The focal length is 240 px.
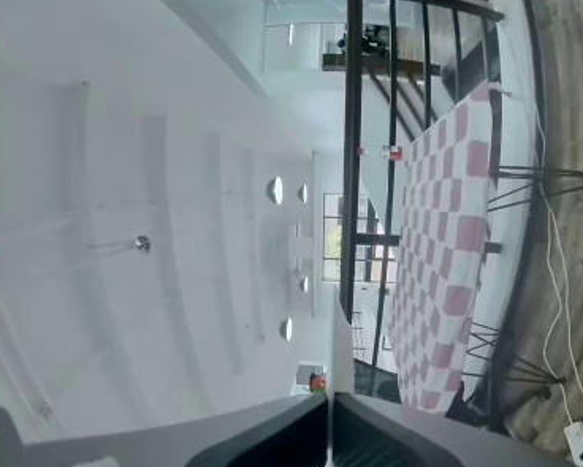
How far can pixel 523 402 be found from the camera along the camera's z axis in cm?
70.7

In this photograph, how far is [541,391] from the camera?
0.621m

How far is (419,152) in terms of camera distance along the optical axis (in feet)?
2.860

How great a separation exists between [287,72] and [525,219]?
12.948ft

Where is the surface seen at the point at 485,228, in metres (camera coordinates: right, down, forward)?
(0.471, -0.031, 0.481)

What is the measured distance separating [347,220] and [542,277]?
109.8 cm

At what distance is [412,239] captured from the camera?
0.922 meters

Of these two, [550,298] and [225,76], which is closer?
[550,298]

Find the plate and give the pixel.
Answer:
(338, 334)

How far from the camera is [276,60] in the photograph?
3.892 metres

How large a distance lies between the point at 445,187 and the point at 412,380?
70.8 cm

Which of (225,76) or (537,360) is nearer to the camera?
(537,360)

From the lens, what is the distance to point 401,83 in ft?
7.962

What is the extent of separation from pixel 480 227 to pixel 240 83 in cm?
312.3

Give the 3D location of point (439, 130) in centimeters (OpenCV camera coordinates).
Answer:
(44.8, -34.6, 66.3)

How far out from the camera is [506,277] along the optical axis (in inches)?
41.93

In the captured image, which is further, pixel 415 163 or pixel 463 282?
pixel 415 163

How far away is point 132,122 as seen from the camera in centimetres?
300.9
